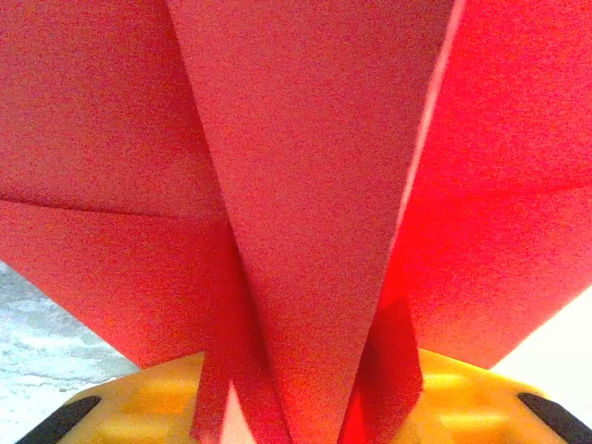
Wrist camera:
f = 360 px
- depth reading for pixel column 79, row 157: 2.7 inches
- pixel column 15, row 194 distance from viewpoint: 2.8 inches
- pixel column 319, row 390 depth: 3.2 inches
